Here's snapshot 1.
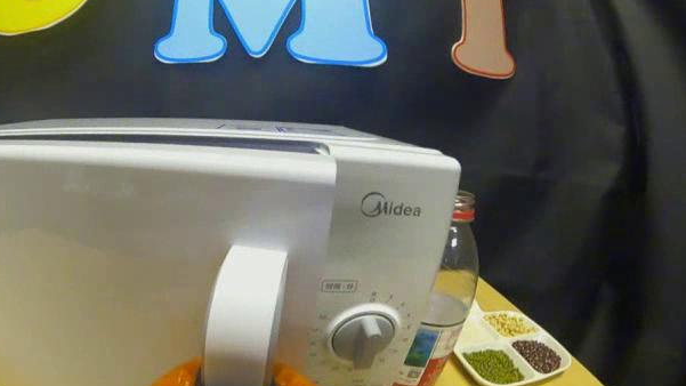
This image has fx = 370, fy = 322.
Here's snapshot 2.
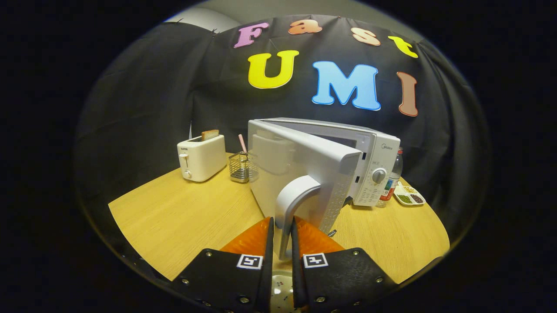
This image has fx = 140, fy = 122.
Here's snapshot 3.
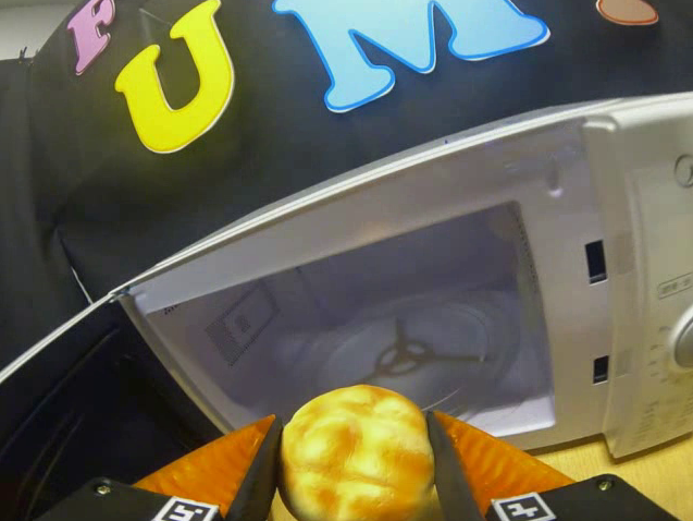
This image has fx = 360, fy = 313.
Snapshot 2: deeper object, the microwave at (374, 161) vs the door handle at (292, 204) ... microwave
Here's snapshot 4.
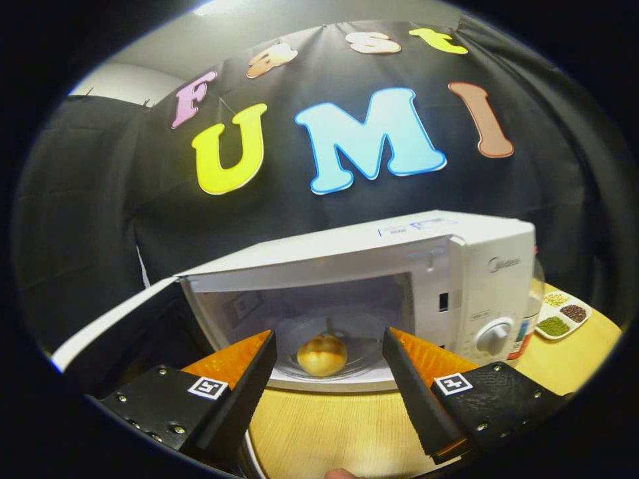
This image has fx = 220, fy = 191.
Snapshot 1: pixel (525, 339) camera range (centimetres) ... 39.4
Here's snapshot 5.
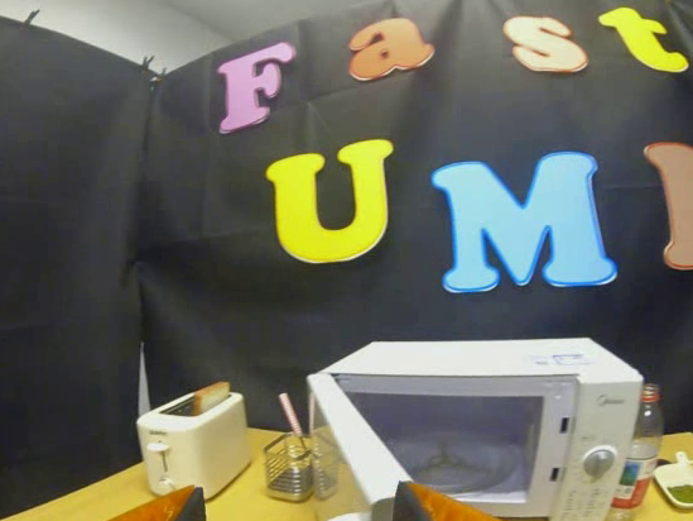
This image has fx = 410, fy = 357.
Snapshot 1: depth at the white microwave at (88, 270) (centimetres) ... 11.0
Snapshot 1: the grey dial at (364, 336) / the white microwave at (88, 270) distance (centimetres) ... 14.4
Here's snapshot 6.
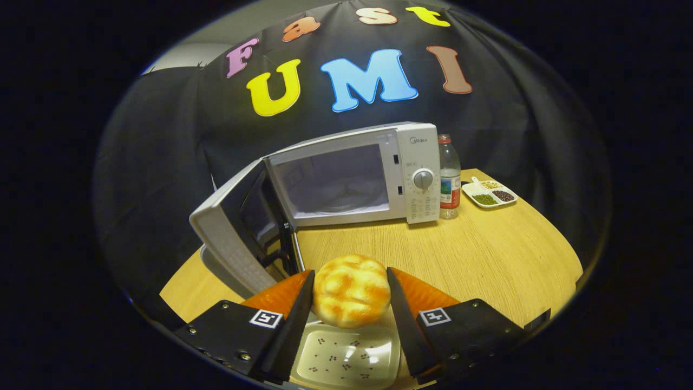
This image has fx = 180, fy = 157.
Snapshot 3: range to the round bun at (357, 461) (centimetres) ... 10.2
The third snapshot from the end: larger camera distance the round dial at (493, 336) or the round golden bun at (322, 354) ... round golden bun
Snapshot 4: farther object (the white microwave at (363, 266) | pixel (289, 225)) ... pixel (289, 225)
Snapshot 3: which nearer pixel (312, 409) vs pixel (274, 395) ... pixel (312, 409)
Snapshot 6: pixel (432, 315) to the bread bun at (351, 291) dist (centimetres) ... 6.0
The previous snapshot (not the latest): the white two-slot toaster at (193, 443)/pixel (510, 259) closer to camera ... white two-slot toaster at (193, 443)
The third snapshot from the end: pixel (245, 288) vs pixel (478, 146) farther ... pixel (478, 146)
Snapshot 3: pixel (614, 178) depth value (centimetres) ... 9.8
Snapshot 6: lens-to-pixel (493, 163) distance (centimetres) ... 56.0
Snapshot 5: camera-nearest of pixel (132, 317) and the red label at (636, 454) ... red label at (636, 454)
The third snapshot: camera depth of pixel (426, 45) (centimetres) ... 39.6
